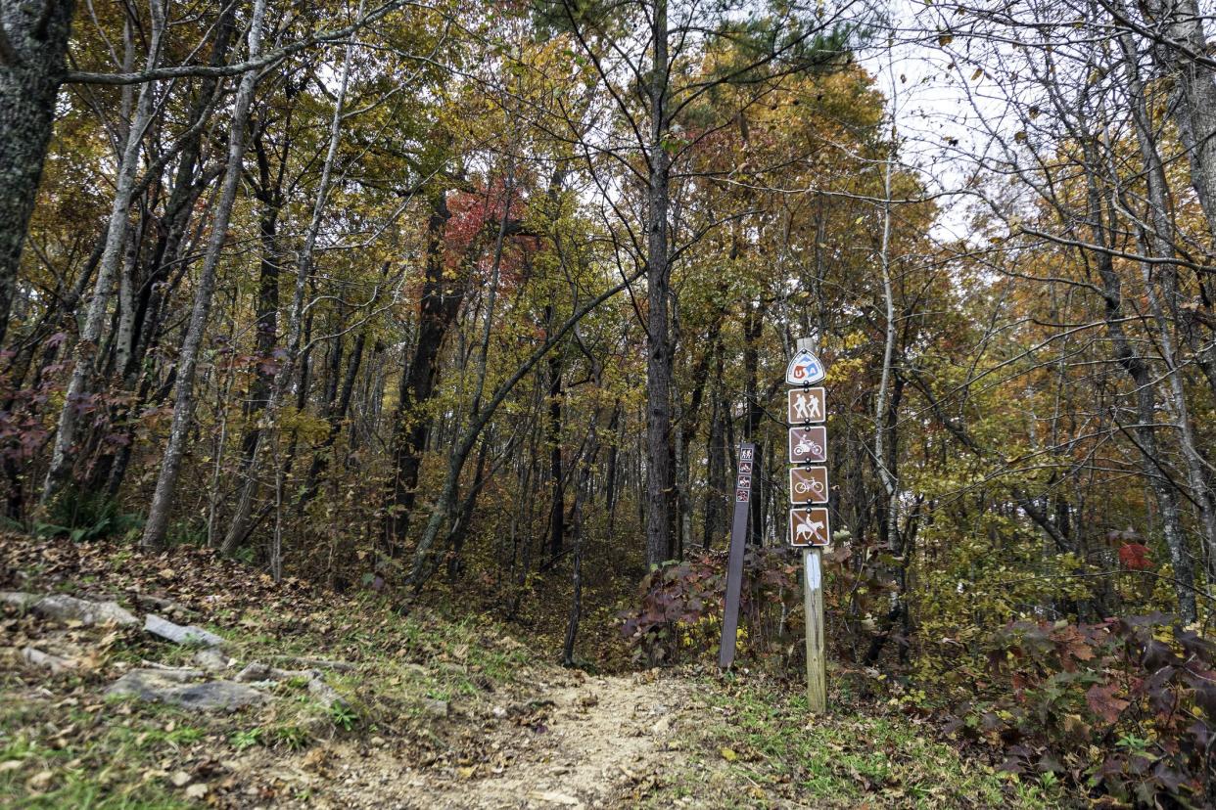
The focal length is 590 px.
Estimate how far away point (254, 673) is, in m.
3.752
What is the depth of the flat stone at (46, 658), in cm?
309.0
